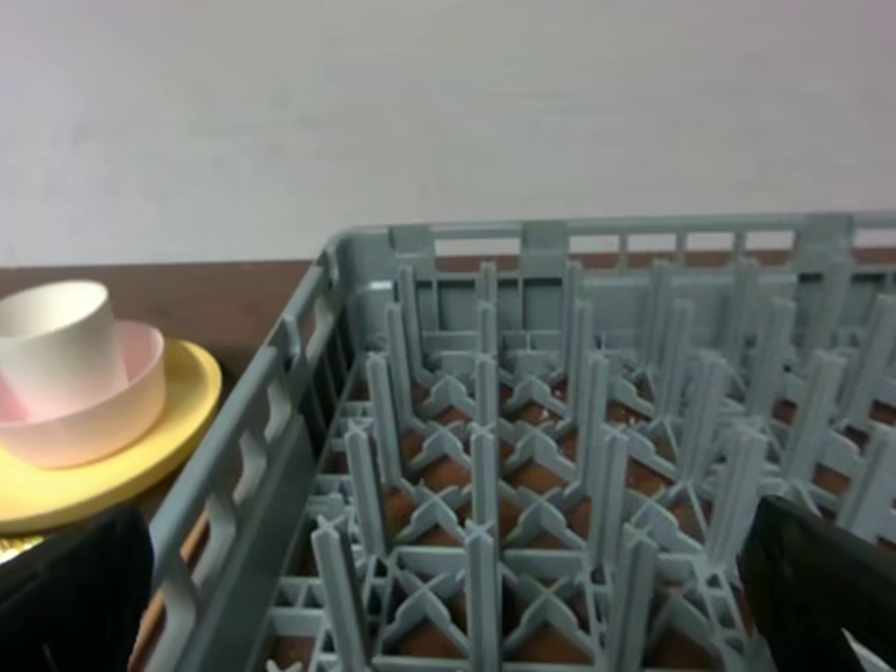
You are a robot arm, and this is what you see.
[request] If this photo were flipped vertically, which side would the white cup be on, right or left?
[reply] left
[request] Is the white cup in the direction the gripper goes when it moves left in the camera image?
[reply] yes
